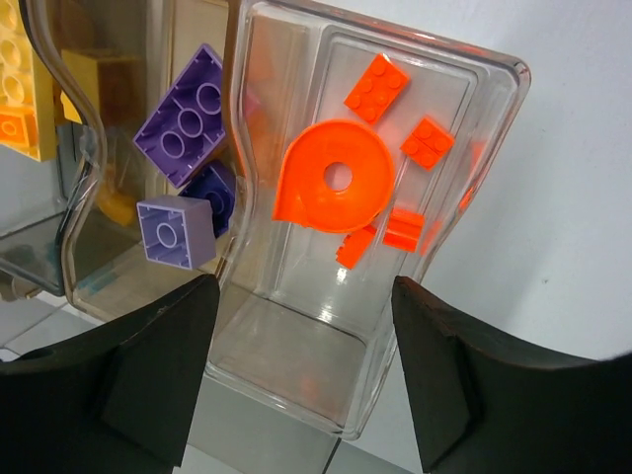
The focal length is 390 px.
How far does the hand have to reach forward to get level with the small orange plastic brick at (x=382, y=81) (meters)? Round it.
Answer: 0.07 m
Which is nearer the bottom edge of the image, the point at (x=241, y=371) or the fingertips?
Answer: the point at (x=241, y=371)
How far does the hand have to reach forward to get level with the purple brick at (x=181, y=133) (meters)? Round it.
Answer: 0.07 m
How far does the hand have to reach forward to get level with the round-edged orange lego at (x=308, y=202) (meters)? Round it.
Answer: 0.04 m
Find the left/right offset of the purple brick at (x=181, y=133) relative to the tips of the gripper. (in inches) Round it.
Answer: left by 2 in
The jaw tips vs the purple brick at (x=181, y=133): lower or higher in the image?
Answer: lower
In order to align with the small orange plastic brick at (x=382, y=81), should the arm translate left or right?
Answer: right
